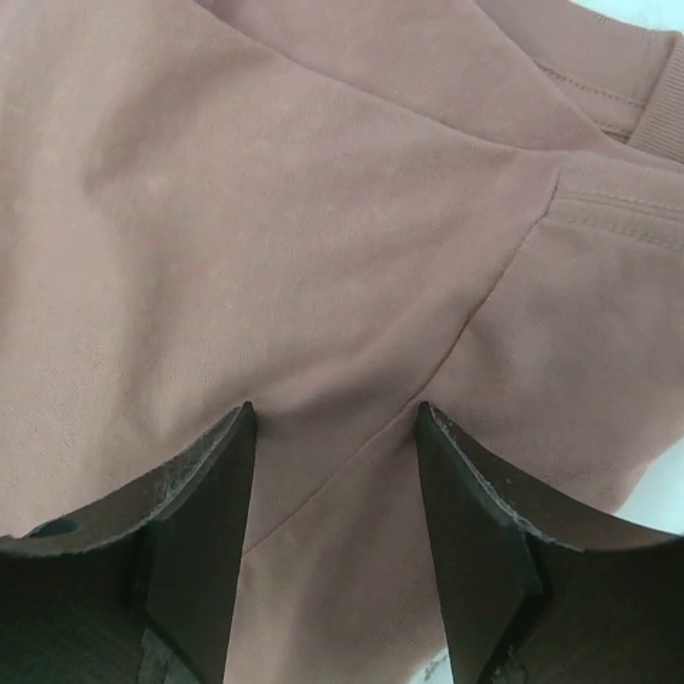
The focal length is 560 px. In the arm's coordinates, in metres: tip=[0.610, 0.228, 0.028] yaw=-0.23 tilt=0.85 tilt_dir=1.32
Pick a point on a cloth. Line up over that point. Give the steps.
Cloth: pixel (171, 213)
Where the gripper would land: (335, 421)
Gap right in the picture ≈ -0.044 m
Gap up in the picture ≈ 0.056 m
Picture right, in the arm's axes = (cos(yaw), sin(yaw)) = (cos(-0.23), sin(-0.23)) = (0.974, -0.228)
Picture up, in the arm's axes = (-sin(yaw), cos(yaw)) = (0.228, 0.974)
Move = gap right · picture right + gap up · picture up = -0.044 · (0.974, -0.228) + 0.056 · (0.228, 0.974) = (-0.030, 0.065) m
Target = tip + move = (0.610, 0.228) + (-0.030, 0.065) = (0.580, 0.293) m
Distance to move = √((-0.030)² + 0.065²) = 0.072 m
Lined up to begin with (within 0.02 m)? 0.072 ≥ 0.02, so no
